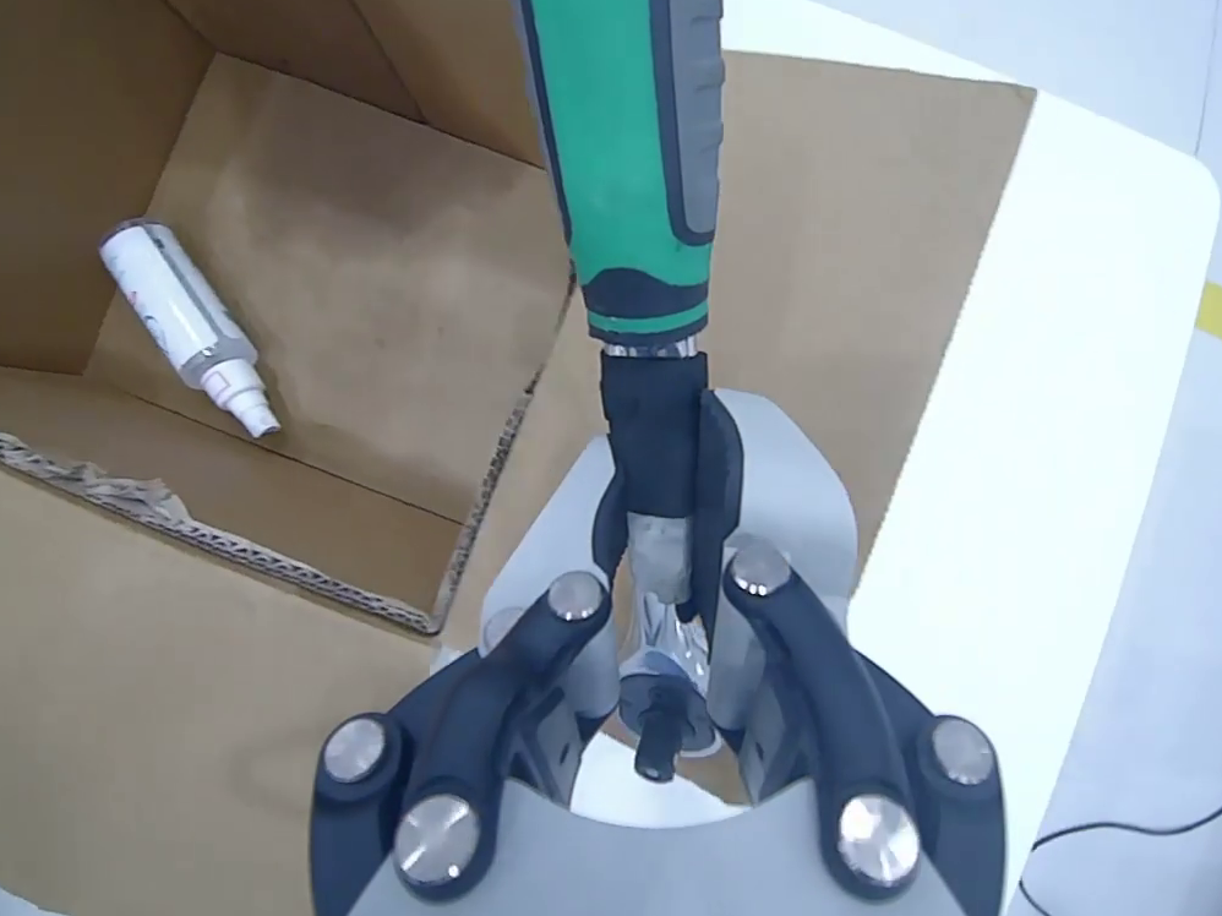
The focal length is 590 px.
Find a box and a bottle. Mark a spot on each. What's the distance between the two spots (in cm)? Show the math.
Box: pixel (228, 7), depth ≈ 28.7 cm
Bottle: pixel (151, 268), depth ≈ 31.0 cm
Gap in the image plane ≈ 14.4 cm
Depth gap = 31.0 − 28.7 = 2.3 cm
Total distance = √(gap in the image plane² + depth gap²) = √(14.4² + 2.3²) = 14.6 cm
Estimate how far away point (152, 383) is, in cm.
33.7
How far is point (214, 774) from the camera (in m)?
0.191
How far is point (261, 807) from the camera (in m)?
0.192
